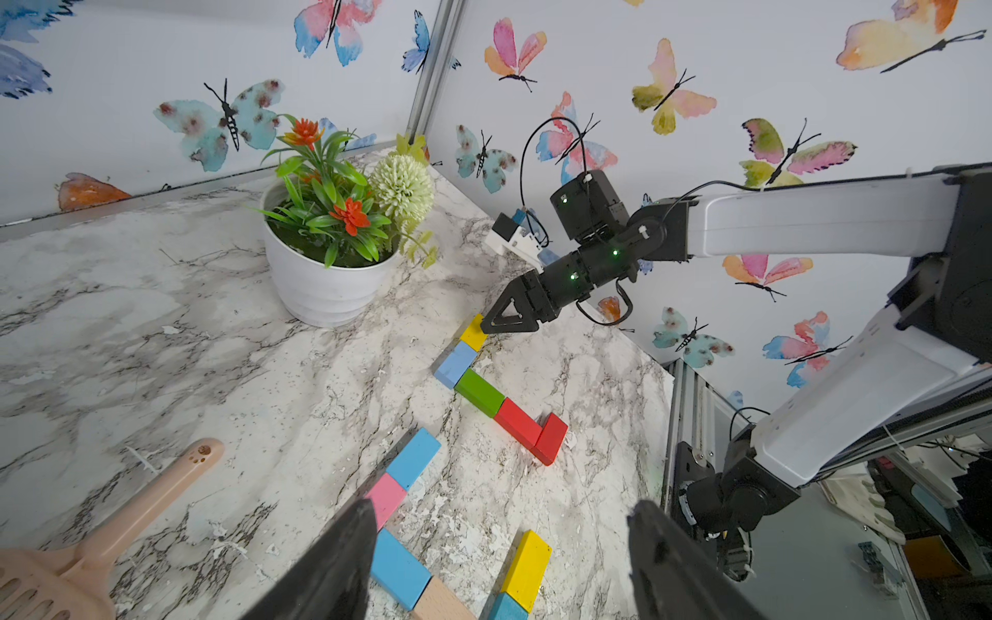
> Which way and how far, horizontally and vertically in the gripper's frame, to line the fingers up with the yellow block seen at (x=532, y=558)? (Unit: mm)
Right by 32 mm, down by 276 mm
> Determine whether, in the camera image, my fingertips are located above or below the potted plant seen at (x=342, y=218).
Below
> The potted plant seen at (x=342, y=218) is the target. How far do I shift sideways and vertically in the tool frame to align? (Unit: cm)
Left by 13.7 cm, up by 2.3 cm
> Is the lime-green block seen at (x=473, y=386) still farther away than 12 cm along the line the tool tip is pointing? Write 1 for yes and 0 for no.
1
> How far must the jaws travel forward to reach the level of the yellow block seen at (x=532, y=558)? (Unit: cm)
14.8 cm
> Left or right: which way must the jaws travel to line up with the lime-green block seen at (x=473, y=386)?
Left
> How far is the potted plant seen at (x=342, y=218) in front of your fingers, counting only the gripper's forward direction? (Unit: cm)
24.3 cm
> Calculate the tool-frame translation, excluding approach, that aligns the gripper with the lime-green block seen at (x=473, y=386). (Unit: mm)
Left by 34 mm, down by 183 mm
